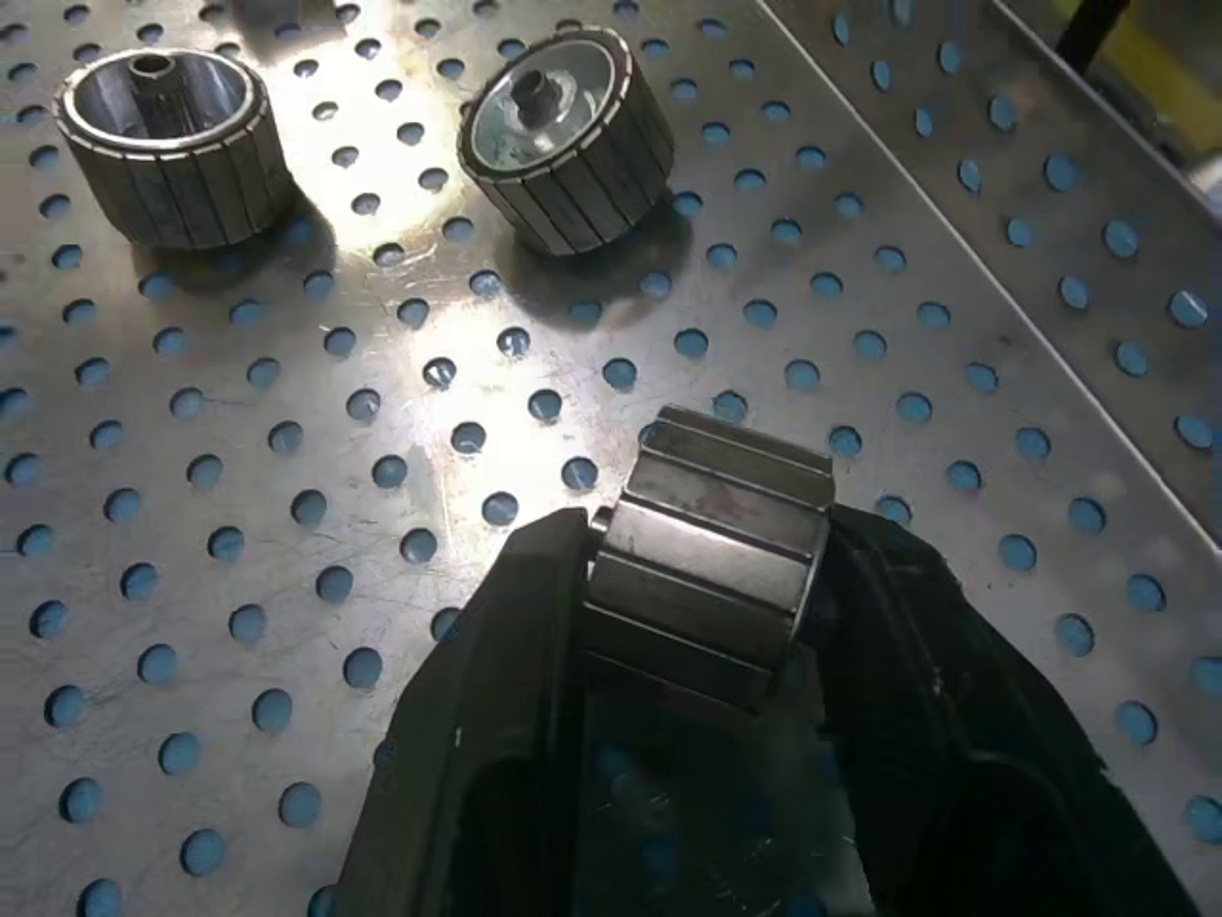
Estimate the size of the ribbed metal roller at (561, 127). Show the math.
Physical span ≈ 3.6 cm
Edges: (511, 64), (637, 220)
Span in the image = √((637 − 511)² + (220 − 64)²) = 201 px
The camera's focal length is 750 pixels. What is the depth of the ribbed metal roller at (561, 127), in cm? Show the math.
Depth = focal length × physical span / span in the image = 750 × 3.6 / 201 = 13.4 cm
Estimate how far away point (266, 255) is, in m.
0.147
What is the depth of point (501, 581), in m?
0.086
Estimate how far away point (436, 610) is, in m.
0.117
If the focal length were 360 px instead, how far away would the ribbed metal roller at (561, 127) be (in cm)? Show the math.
Depth = focal length × physical span / span in the image = 360 × 3.6 / 201 = 6.4 cm
